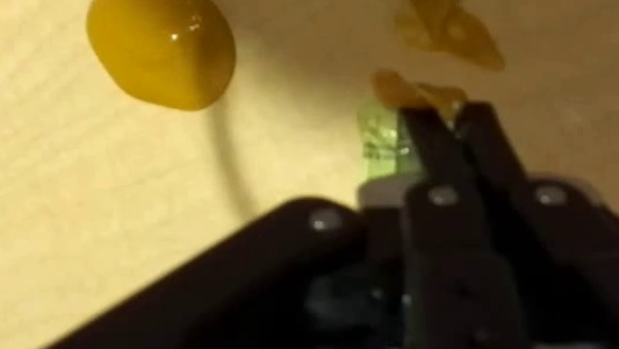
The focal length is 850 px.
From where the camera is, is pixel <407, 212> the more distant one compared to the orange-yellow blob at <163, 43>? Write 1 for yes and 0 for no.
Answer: 0
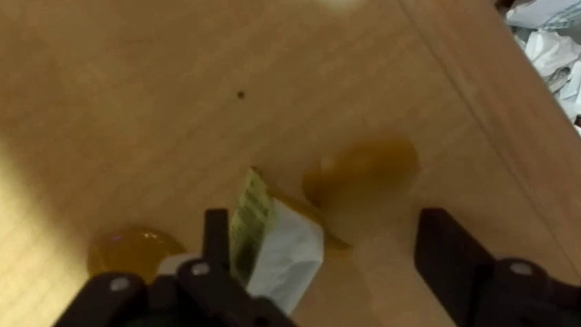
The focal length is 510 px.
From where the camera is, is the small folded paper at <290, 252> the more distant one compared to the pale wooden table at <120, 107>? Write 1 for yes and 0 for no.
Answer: 0
